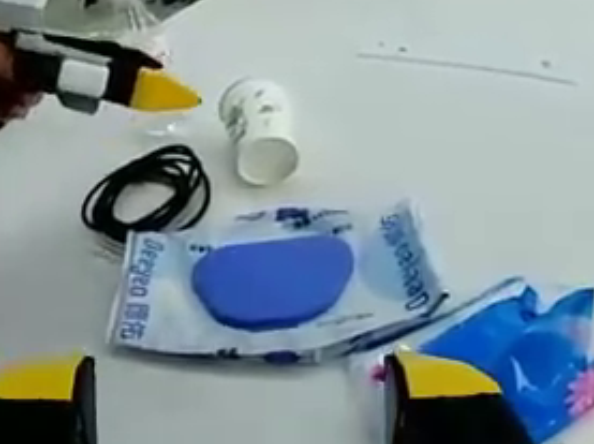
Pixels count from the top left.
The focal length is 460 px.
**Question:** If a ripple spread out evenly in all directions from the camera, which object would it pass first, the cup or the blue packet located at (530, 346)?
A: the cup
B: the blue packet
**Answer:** B

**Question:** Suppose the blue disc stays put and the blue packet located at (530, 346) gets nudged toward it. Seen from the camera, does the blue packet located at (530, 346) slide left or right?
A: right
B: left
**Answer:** B

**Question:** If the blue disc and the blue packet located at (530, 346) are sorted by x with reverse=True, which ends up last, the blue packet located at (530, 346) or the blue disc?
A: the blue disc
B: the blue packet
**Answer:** A

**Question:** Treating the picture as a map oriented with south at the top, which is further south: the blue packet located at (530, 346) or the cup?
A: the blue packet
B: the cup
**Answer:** B

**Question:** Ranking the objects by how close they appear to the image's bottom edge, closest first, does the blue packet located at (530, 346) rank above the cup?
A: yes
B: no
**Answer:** A

